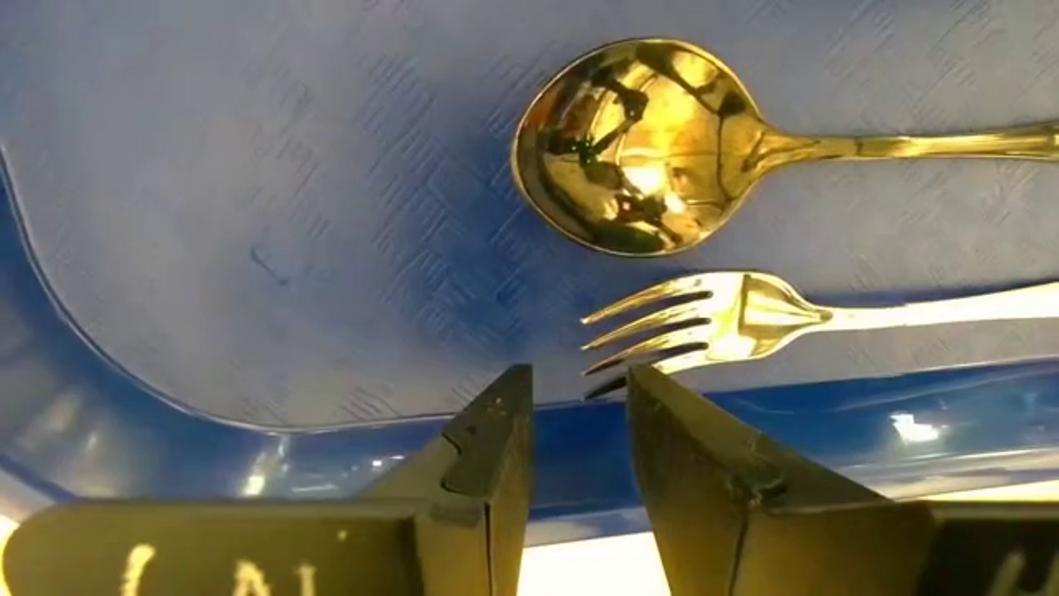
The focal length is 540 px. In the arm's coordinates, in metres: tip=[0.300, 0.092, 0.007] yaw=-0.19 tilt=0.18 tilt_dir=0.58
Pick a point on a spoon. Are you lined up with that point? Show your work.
Spoon: at (646, 149)
Going straight down, the gripper lands at: (573, 380)
Gap right in the picture: about 0.011 m
Gap up in the picture: about 0.049 m
Picture right, in the arm's axes = (cos(yaw), sin(yaw)) = (cos(-0.19), sin(-0.19)) = (0.982, -0.189)
Picture up, in the arm's axes = (-sin(yaw), cos(yaw)) = (0.189, 0.982)
Move = gap right * picture right + gap up * picture up = 0.011 * (0.982, -0.189) + 0.049 * (0.189, 0.982) = (0.020, 0.046) m
Goal = tip + move = (0.300, 0.092) + (0.020, 0.046) = (0.320, 0.138) m
Distance to move = sqrt(0.020^2 + 0.046^2) = 0.050 m
Lined up (within 0.02 m)? 0.050 >= 0.02, so no
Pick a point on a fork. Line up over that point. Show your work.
Fork: at (748, 315)
Going straight down, the gripper lands at: (573, 380)
Gap right in the picture: about 0.038 m
Gap up in the picture: about 0.014 m
Picture right, in the arm's axes = (cos(yaw), sin(yaw)) = (cos(-0.19), sin(-0.19)) = (0.982, -0.189)
Picture up, in the arm's axes = (-sin(yaw), cos(yaw)) = (0.189, 0.982)
Move = gap right * picture right + gap up * picture up = 0.038 * (0.982, -0.189) + 0.014 * (0.189, 0.982) = (0.040, 0.007) m
Goal = tip + move = (0.300, 0.092) + (0.040, 0.007) = (0.340, 0.099) m
Distance to move = sqrt(0.040^2 + 0.007^2) = 0.041 m
Lined up before moving (within 0.02 m)? 0.041 >= 0.02, so no
